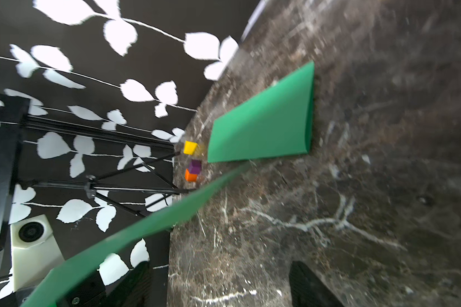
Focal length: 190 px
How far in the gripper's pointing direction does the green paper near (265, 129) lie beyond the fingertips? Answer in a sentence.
The approach depth from the fingertips to the green paper near (265, 129) is about 22.2 centimetres.
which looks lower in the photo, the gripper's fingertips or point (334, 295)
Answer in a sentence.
Point (334, 295) is lower in the photo.
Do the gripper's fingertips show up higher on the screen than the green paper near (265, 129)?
No.
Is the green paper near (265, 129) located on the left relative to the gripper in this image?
No.
